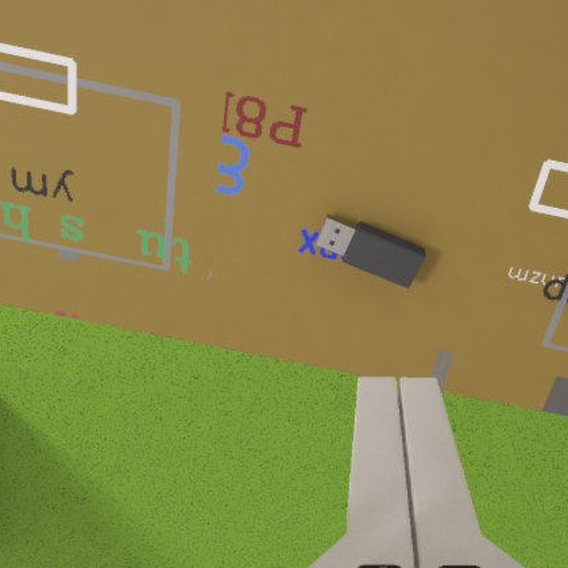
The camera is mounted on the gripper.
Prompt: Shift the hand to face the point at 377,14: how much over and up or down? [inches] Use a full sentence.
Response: The gripper is lined up with the point at 377,14 once it moves 0.1 inches to the left and 3.2 inches up.

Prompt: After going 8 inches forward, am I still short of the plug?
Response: No.

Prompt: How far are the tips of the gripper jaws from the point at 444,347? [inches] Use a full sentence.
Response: Measured at the fingertips, my distance to the point at 444,347 is 4.3 inches.

